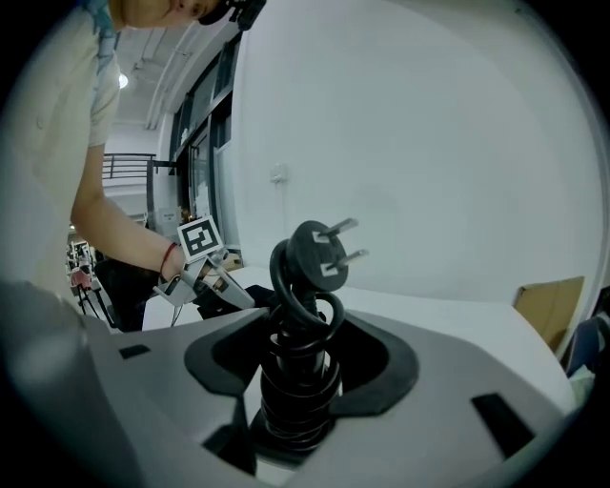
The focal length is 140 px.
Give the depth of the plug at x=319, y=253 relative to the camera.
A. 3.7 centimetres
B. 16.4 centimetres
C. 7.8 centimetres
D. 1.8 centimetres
C. 7.8 centimetres
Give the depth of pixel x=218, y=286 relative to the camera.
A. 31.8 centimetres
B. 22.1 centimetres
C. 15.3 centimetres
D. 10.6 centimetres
B. 22.1 centimetres
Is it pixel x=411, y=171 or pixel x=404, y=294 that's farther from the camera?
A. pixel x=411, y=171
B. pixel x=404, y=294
B. pixel x=404, y=294
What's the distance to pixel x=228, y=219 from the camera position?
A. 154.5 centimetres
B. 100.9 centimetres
A. 154.5 centimetres
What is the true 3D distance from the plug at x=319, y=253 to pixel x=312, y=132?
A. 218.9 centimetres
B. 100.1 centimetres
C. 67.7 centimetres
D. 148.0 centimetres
C. 67.7 centimetres
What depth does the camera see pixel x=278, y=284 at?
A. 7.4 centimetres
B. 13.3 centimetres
A. 7.4 centimetres
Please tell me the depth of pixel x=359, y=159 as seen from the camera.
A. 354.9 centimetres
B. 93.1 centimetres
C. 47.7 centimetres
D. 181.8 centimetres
C. 47.7 centimetres
